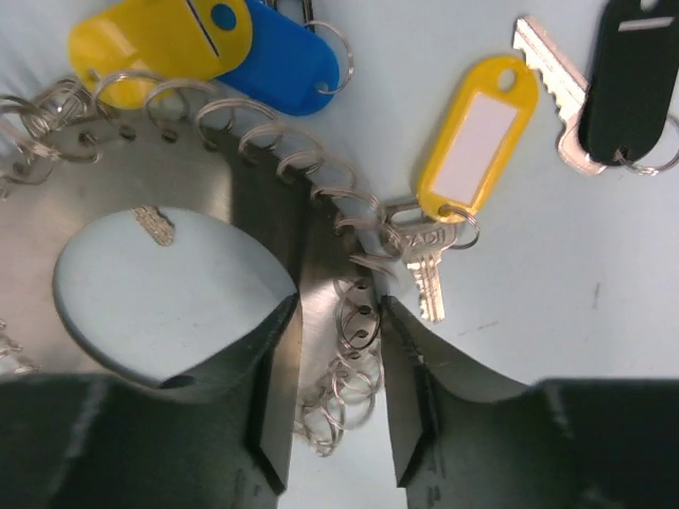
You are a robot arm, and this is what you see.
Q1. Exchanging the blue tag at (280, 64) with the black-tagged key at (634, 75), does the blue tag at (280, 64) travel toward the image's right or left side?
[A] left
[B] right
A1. [B] right

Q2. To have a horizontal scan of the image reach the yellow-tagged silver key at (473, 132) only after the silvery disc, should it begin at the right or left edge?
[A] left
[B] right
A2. [A] left

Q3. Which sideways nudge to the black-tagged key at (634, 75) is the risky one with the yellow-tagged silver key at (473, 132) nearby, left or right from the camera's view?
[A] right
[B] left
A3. [B] left

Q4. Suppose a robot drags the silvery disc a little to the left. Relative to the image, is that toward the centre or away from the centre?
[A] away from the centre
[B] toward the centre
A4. [A] away from the centre

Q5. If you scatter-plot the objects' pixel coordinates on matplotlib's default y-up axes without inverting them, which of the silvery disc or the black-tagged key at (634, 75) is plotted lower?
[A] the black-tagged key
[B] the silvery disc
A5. [A] the black-tagged key

